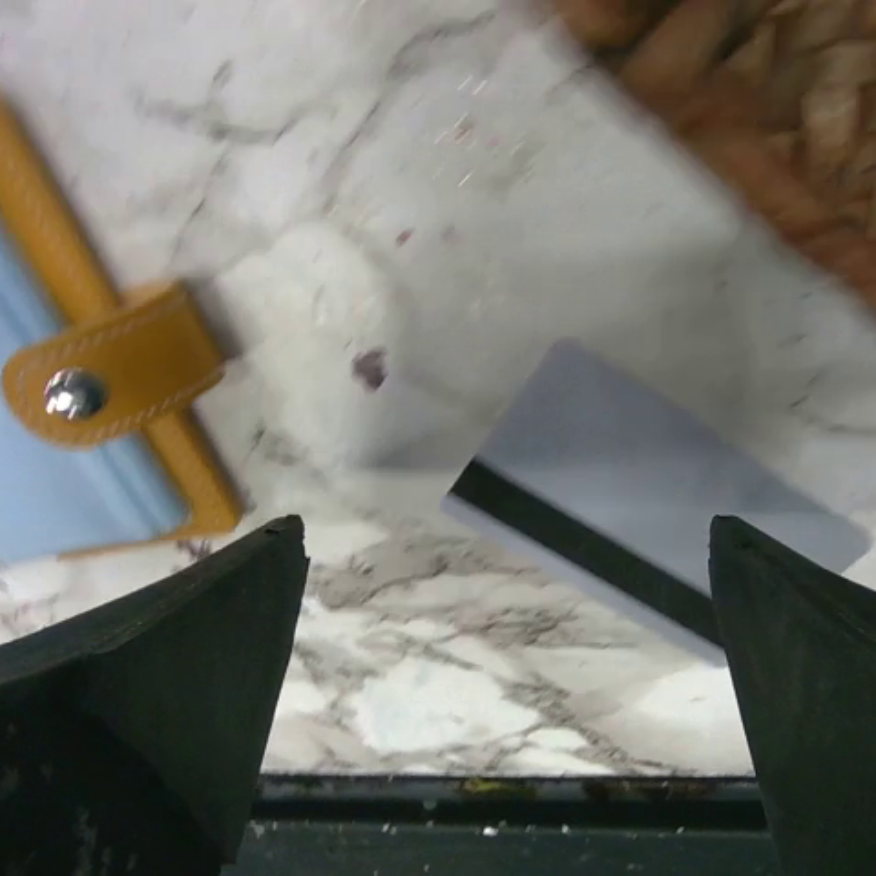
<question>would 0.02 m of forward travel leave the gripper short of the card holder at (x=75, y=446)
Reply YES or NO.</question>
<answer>NO.</answer>
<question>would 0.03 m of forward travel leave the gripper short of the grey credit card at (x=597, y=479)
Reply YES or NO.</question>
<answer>NO.</answer>
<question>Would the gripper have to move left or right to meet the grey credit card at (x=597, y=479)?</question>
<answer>Right.</answer>
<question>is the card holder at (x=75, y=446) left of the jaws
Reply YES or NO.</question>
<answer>YES.</answer>
